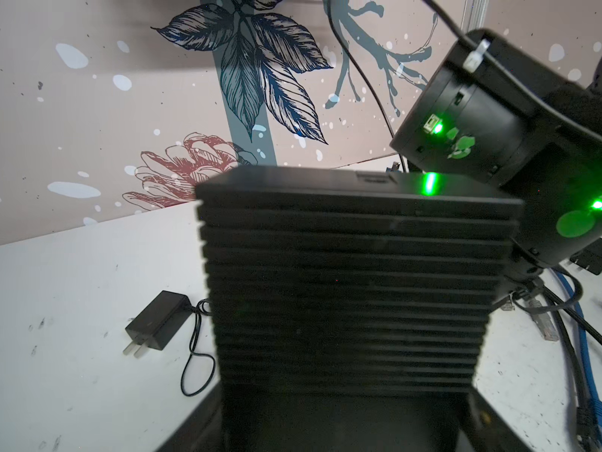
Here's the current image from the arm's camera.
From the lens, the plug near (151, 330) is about 10 inches away.
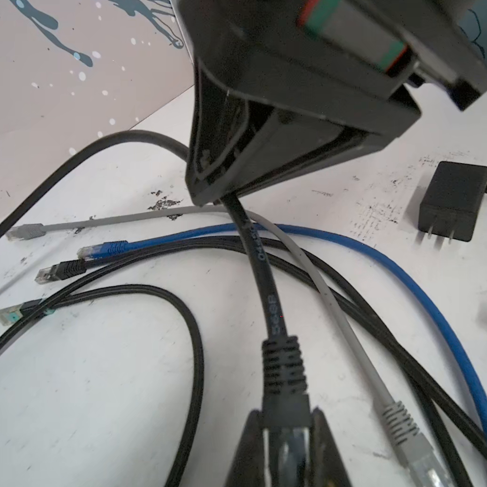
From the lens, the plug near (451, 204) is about 8 inches away.
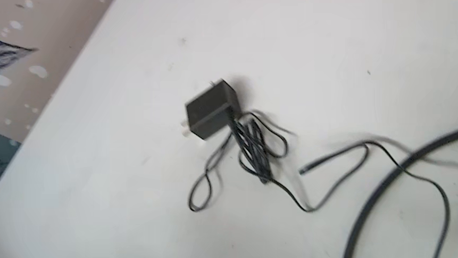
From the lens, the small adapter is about 14 inches away.
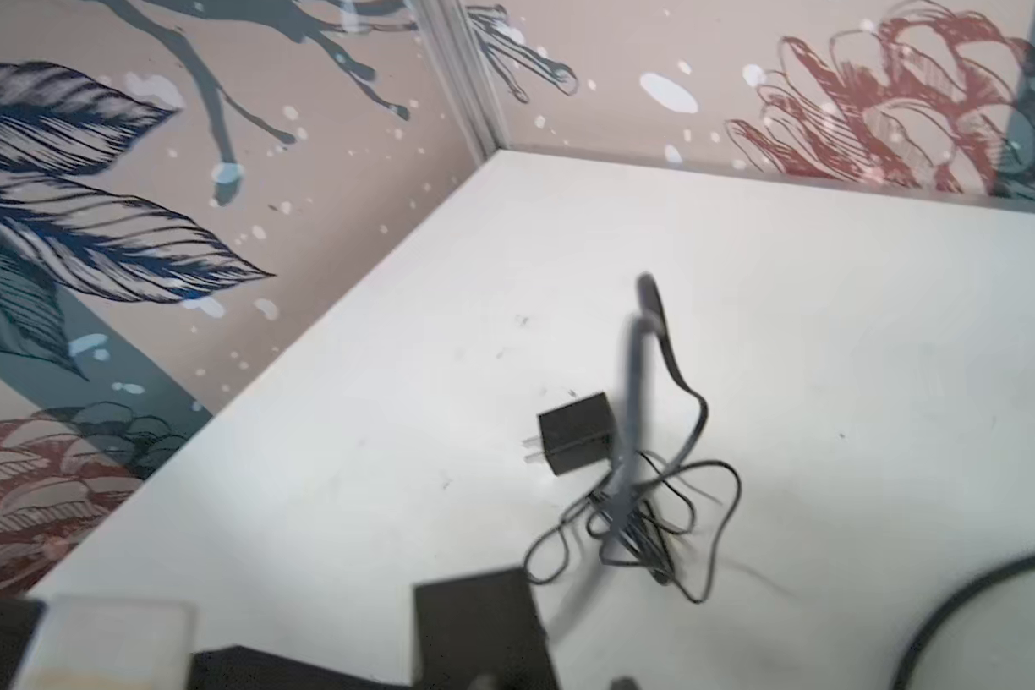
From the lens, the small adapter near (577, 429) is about 14 inches away.
